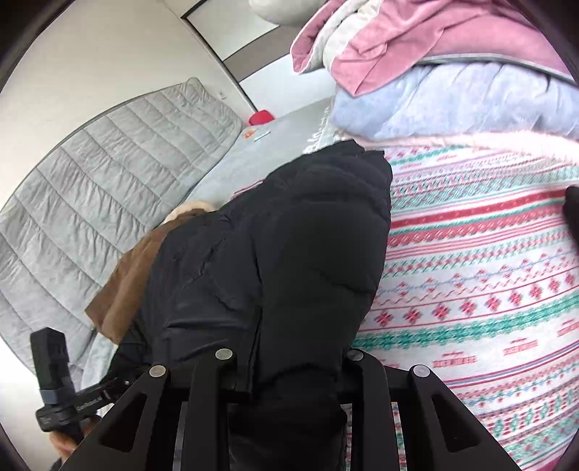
**What distance is pixel (472, 174) from the camera at? Round it.**
23cm

**i need the depth for pixel (460, 286)
Round it.**
17cm

**Depth reading at pixel (103, 269)? Round it.**
54cm

**quick check: pixel (297, 423) or pixel (292, 103) closer to cam?**
Pixel (297, 423)

**What is the distance between the camera and pixel (204, 180)? Round it.**
96cm

**Distance of pixel (275, 93) from the lens? Round it.**
175cm

